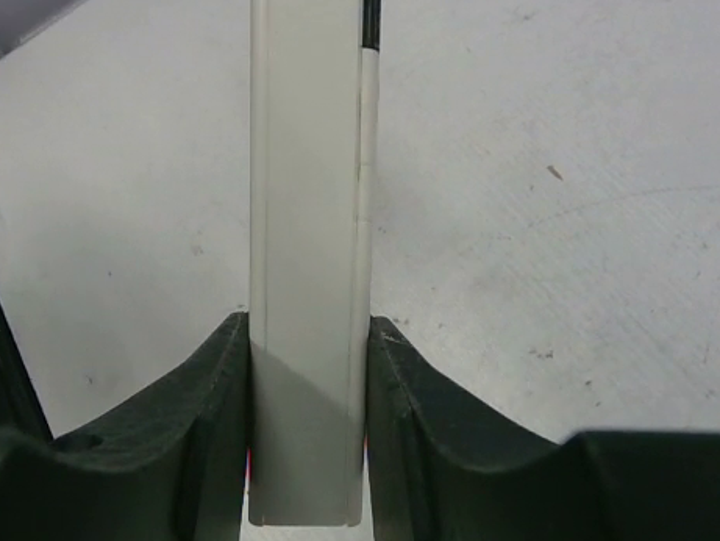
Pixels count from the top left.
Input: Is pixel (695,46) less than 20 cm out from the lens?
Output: no
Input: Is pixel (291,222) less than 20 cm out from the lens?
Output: yes
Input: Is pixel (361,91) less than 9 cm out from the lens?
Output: no
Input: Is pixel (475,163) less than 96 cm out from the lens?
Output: yes
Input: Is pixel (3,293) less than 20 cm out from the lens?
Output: no
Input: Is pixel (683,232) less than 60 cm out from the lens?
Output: yes
